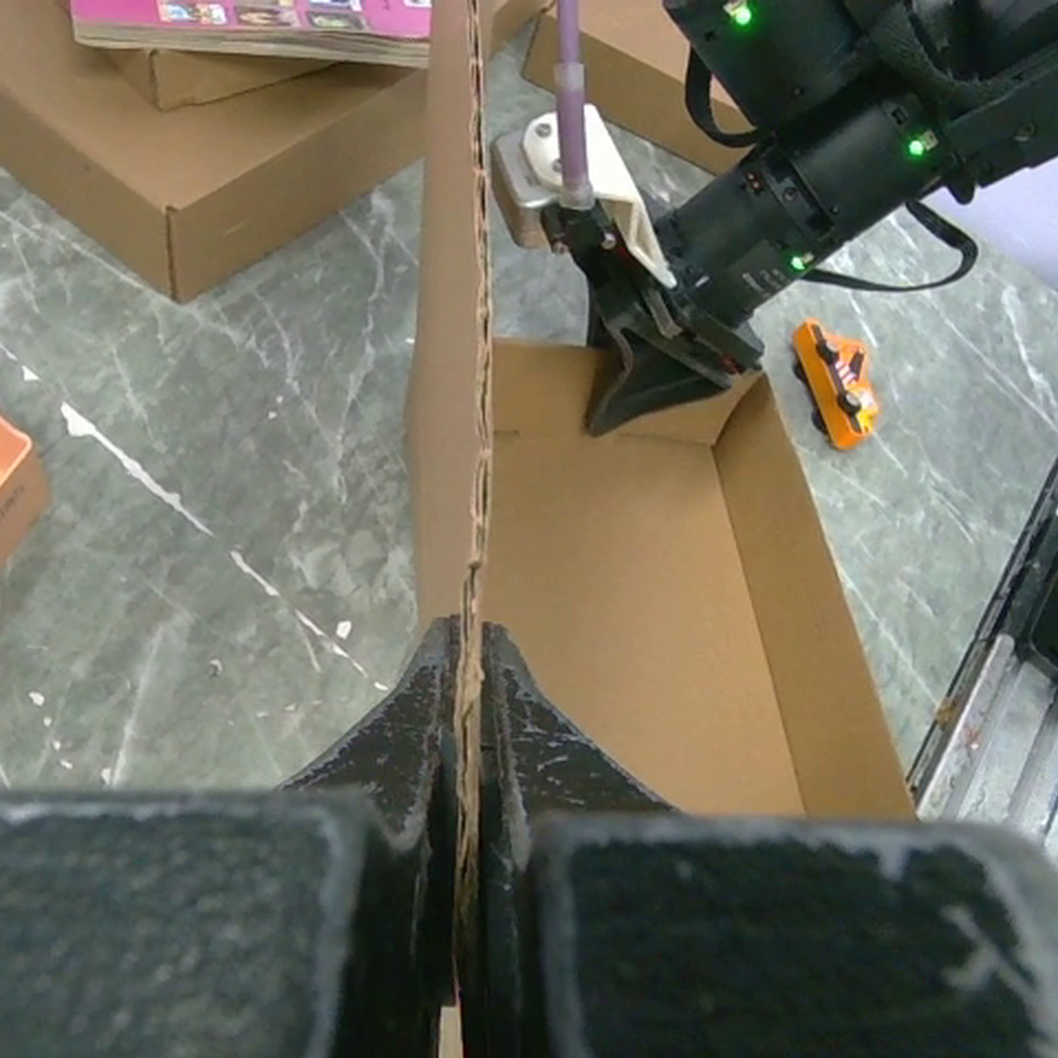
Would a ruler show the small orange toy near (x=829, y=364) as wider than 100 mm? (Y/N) N.
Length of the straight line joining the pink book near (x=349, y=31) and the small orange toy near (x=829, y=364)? Around 332 mm.
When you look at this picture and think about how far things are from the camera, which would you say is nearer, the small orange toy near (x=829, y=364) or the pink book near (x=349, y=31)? The pink book.
